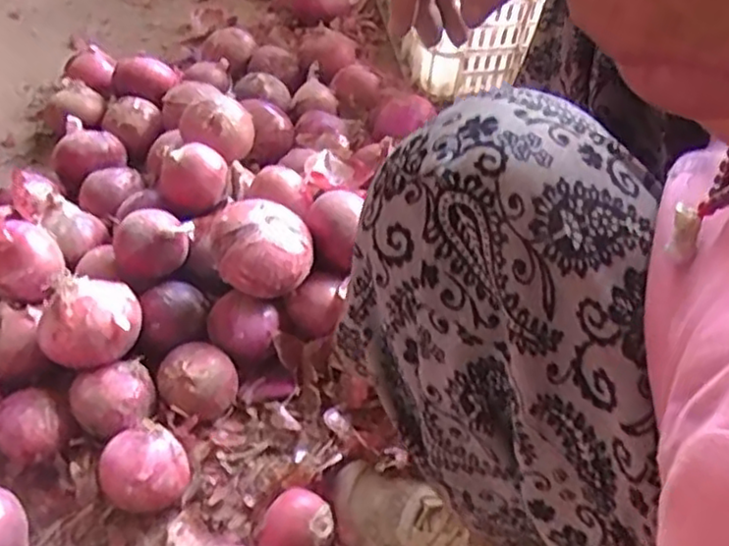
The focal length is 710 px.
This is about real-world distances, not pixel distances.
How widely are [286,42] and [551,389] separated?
3.122ft

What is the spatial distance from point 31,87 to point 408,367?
97.4cm

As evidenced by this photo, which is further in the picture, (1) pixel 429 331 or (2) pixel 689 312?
(1) pixel 429 331

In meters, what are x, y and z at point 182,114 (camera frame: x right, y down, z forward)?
(-0.222, -0.194, 0.868)

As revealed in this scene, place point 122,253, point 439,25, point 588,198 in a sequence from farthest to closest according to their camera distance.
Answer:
point 122,253, point 439,25, point 588,198

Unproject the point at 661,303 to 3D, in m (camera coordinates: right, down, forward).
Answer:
(0.110, 0.011, 0.263)

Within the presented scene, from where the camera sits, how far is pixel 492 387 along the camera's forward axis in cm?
31.6

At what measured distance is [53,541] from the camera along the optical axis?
650 mm

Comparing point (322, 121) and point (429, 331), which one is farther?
point (322, 121)

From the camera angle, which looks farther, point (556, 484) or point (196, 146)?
point (196, 146)

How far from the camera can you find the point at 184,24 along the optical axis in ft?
3.832

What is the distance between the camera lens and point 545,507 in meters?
0.324

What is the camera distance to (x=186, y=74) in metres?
1.022

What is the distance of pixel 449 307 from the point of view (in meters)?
0.298

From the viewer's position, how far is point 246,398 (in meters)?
0.752

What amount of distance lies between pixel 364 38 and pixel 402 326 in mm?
898

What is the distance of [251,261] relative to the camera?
0.704 metres

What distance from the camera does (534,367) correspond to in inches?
11.21

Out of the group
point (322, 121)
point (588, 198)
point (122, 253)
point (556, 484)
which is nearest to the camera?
point (588, 198)

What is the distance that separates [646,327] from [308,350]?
0.521 metres

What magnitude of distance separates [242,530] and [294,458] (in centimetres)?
8.9

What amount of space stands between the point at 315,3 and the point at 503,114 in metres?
0.900

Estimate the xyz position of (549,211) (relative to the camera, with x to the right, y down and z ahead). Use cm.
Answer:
(7.2, -2.4, 27.7)
